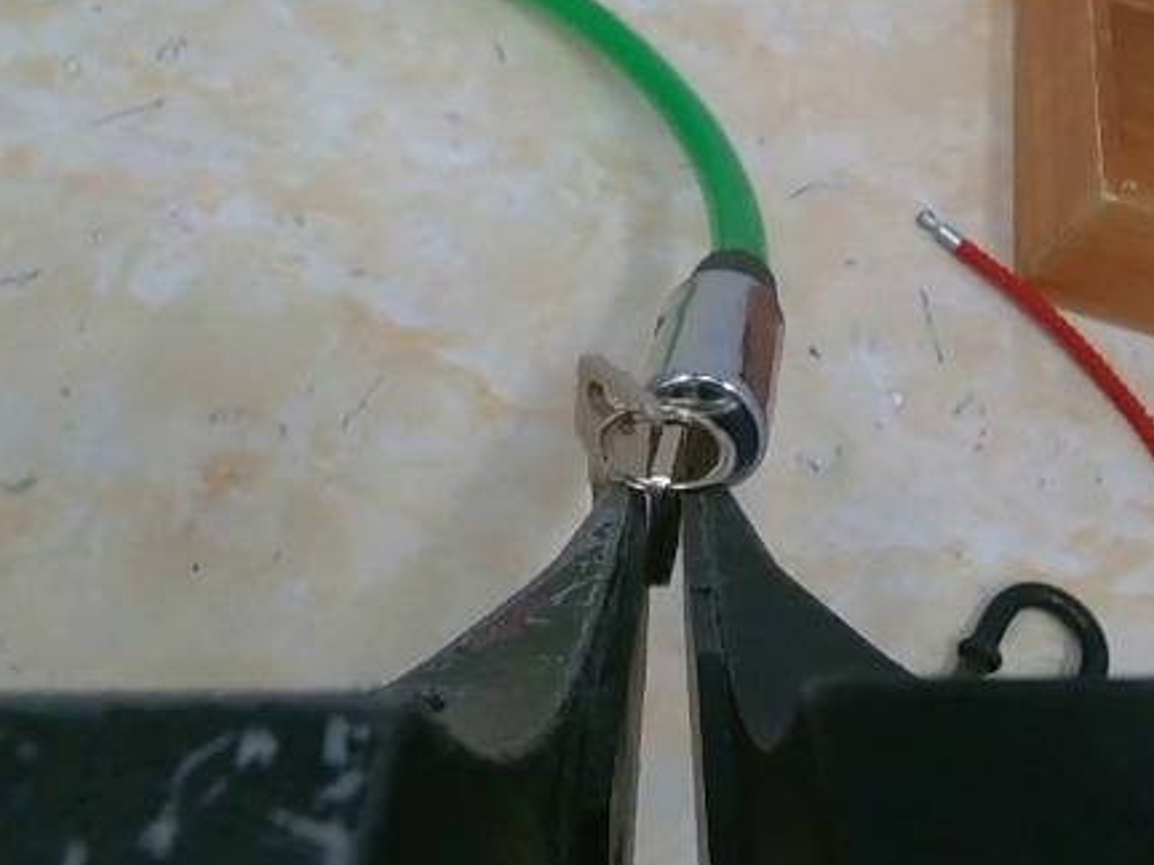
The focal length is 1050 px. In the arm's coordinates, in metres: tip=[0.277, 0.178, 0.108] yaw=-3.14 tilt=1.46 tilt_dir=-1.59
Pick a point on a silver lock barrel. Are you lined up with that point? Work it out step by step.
Silver lock barrel: at (714, 356)
Spot straight below the gripper: (673, 500)
Offset right in the image ≈ 0.004 m
Offset up in the image ≈ 0.020 m
Image right, in the arm's axes = (cos(yaw), sin(yaw)) = (cos(-3.14), sin(-3.14)) = (-1.000, -0.002)
Image up, in the arm's axes = (-sin(yaw), cos(yaw)) = (0.002, -1.000)
Move = offset right × image right + offset up × image up = 0.004 × (-1.000, -0.002) + 0.020 × (0.002, -1.000) = (-0.004, -0.020) m
Target = tip + move = (0.277, 0.178) + (-0.004, -0.020) = (0.273, 0.158) m
Length of the move = √((-0.004)² + (-0.020)²) = 0.02040 m
Lined up (within 0.02 m)? 0.02040 ≥ 0.02, so no
